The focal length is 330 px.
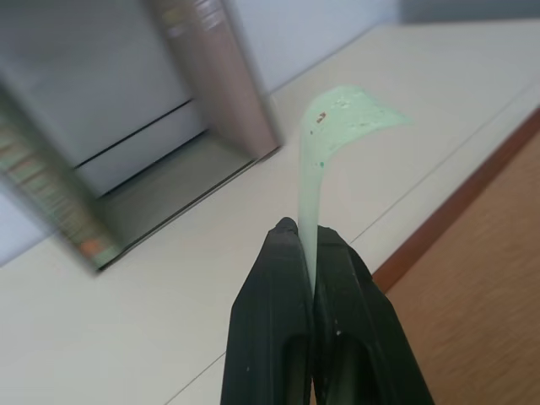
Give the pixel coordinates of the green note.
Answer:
(337, 126)

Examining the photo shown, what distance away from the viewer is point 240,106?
0.424 m

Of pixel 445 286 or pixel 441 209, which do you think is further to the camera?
pixel 441 209

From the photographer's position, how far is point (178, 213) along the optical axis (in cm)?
44.6

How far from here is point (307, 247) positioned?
0.073 metres

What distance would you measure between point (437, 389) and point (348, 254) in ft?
0.565

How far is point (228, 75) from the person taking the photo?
0.401 metres

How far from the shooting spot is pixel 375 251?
29.0 cm

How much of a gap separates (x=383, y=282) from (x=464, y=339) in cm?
6.4

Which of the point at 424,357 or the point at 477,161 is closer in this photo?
the point at 424,357

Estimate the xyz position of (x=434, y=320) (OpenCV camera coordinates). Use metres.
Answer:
(0.109, 0.076, 0.219)

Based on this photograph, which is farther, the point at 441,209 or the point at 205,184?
the point at 205,184

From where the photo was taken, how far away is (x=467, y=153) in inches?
13.37

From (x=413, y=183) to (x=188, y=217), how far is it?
0.271 metres

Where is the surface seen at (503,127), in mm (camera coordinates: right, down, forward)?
(248, -83, 350)

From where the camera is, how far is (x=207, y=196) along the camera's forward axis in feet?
1.491

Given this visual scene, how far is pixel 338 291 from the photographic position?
63 mm

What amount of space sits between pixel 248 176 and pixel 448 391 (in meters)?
0.331
